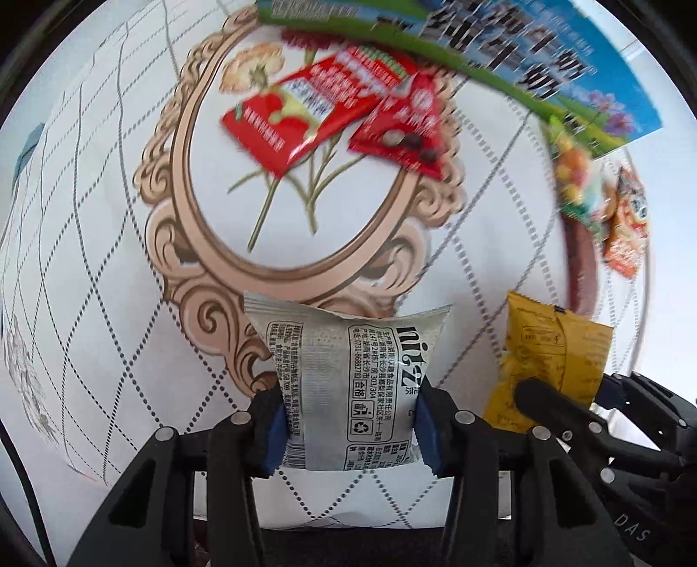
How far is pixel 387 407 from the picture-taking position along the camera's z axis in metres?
0.089

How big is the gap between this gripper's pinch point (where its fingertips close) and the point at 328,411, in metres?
0.044

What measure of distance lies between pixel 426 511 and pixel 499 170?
0.254 m

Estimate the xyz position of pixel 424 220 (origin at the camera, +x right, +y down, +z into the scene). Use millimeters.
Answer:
(39, -40, 136)

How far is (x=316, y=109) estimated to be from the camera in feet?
0.412

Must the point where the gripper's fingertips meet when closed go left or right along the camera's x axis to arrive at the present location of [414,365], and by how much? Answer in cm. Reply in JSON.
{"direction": "right", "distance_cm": 2.2}

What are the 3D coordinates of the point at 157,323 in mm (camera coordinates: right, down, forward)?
(-111, 16, 122)

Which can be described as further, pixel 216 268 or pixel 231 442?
pixel 216 268

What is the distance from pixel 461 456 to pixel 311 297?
0.099 m

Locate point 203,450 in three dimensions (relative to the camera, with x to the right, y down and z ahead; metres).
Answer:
(-0.045, 0.047, 0.062)

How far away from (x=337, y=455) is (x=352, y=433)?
0.50 inches

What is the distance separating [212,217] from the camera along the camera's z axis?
122mm

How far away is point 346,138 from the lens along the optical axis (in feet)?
0.429

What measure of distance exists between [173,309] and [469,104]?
23.1 cm

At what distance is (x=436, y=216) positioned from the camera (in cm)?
13.6

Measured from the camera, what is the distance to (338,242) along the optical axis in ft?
0.432

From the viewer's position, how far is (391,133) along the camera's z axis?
0.428 feet

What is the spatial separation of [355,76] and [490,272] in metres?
0.150

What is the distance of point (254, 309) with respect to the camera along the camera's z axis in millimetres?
93

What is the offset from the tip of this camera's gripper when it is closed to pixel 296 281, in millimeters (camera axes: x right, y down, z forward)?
(-27, -42, 0)

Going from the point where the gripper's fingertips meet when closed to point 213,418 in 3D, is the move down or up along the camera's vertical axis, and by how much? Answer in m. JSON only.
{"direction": "down", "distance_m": 0.038}

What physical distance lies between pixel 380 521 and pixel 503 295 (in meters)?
0.185

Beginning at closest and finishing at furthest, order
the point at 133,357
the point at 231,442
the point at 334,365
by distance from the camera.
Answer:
the point at 231,442, the point at 334,365, the point at 133,357

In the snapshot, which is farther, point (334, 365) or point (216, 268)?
point (216, 268)

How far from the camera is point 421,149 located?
5.23 inches

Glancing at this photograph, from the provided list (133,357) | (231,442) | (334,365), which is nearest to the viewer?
(231,442)
